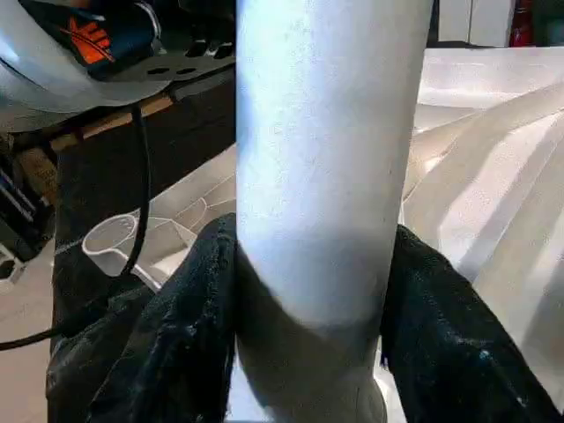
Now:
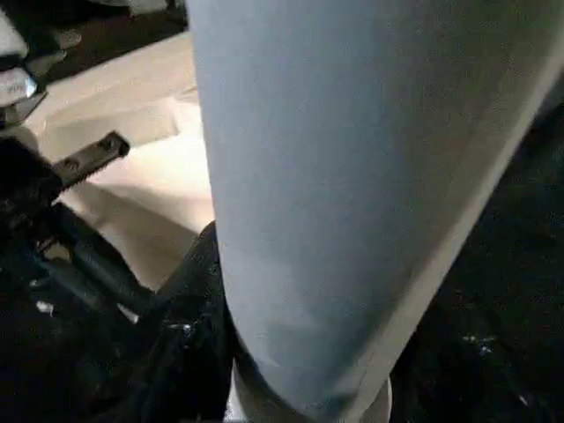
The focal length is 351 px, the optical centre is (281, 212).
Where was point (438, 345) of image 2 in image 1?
on the gripper
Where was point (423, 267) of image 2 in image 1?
on the gripper
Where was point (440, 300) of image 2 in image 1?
on the gripper
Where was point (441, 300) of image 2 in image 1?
on the gripper
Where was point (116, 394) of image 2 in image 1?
on the gripper
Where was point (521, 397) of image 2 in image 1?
on the gripper
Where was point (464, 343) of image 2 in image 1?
on the gripper
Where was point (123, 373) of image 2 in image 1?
on the gripper
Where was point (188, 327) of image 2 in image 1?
on the gripper
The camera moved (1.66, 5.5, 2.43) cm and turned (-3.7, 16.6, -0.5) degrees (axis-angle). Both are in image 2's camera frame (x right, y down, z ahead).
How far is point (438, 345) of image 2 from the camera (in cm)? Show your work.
In image 1: it moves with the camera, so can't triangulate
Depth by eye: about 6.7 cm
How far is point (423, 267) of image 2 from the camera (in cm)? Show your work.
In image 1: it moves with the camera, so can't triangulate
Depth by eye: about 5.7 cm
